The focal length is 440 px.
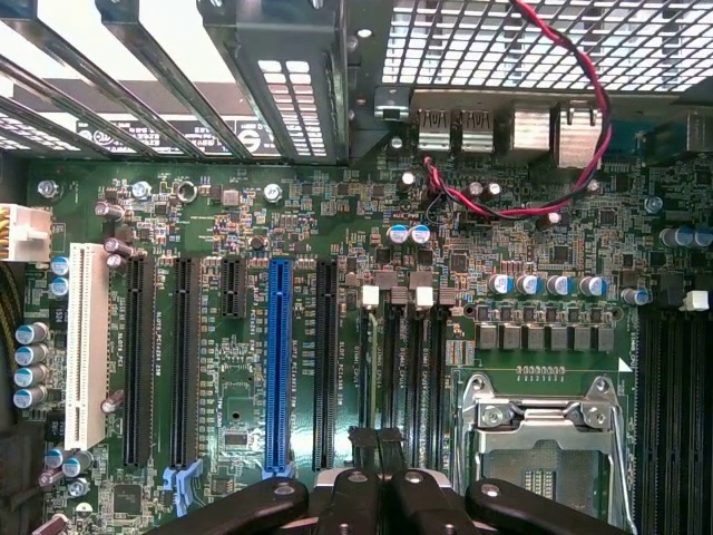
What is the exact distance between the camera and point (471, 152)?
18.3 centimetres

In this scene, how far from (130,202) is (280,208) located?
67mm

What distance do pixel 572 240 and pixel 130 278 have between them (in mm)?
196

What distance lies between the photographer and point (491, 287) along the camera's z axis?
195 mm

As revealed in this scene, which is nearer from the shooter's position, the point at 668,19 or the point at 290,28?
the point at 290,28

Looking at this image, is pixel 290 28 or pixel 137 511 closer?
pixel 290 28

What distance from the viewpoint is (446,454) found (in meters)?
0.194

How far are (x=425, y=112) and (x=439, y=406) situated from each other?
4.94 inches

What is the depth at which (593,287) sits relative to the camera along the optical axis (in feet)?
0.622

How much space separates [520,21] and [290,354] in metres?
0.149

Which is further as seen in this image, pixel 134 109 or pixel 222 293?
pixel 222 293

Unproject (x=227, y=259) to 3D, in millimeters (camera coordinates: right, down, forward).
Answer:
(-55, -6, 189)

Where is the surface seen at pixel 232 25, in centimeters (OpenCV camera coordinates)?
(-2.5, -5.0, 8.7)

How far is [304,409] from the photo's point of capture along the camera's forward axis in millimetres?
195

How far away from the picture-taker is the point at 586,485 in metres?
0.193

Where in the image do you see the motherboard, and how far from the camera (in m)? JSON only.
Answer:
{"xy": [223, 223], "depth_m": 0.196}

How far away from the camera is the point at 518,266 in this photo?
0.645 feet

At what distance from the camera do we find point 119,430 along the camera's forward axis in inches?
7.64
